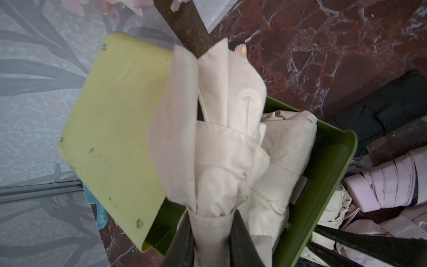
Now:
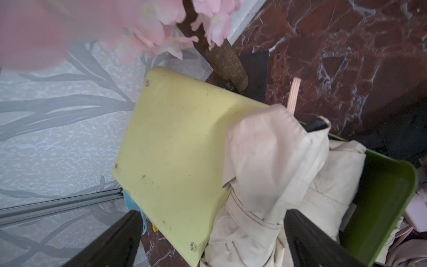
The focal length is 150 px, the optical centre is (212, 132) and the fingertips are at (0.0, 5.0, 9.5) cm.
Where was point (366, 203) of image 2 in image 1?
[316, 176]
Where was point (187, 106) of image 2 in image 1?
[145, 70]
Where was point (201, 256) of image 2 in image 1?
[147, 234]
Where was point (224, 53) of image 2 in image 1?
[196, 30]
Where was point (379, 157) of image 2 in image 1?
[328, 128]
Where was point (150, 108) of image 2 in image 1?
[105, 75]
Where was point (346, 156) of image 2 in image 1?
[298, 124]
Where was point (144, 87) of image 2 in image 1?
[100, 51]
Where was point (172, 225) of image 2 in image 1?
[118, 202]
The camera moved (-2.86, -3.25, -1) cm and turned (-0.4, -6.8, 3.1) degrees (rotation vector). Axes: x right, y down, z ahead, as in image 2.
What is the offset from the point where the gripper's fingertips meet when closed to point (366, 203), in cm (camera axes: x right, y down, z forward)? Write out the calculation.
Same point in image 1: (316, 176)
Lens distortion: small
Corrected for the turn = (316, 176) rotated by (0.4, 6.8, -3.1) degrees = (347, 172)
Shift in y = 172 − 203 = -31 px
Pixels from centre = 172 − 132 = 40 px
Depth = (focal length × move down − pixels from centre × move ahead) / shift = (150 × (-3.25) − 40 × (-1)) / (-31) = (-487.5 − (-40)) / (-31) = -447.5 / (-31) = 14.4 cm
Right of the camera ≈ 14.9 cm
Down from the camera ≈ 6.5 cm
Offset = (right, down, depth) − fingertips = (14.9, 6.5, 14.4) − (0.0, 5.0, 9.5) = (14.9, 1.5, 4.9) cm
If I closed now, would that point be between the fingertips? no
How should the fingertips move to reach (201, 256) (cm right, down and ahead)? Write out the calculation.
Same point in image 1: (147, 234)
Lens distortion: small
Corrected for the turn = (147, 234) rotated by (0.4, 6.8, -3.1) degrees = (173, 231)
Shift in x = 173 − 201 = -28 px
Pixels from centre = 173 − 212 = -39 px
Depth = (focal length × move right − pixels from centre × move ahead) / shift = (150 × (-2.86) − (-39) × (-1)) / (-28) = (-429 − 39) / (-28) = -468 / (-28) = 16.7 cm
Right of the camera ≈ -1.3 cm
Down from the camera ≈ 13.0 cm
Offset = (right, down, depth) − fingertips = (-1.3, 13.0, 16.7) − (0.0, 5.0, 9.5) = (-1.3, 8.0, 7.2) cm
If I closed now, would that point be between the fingertips? no
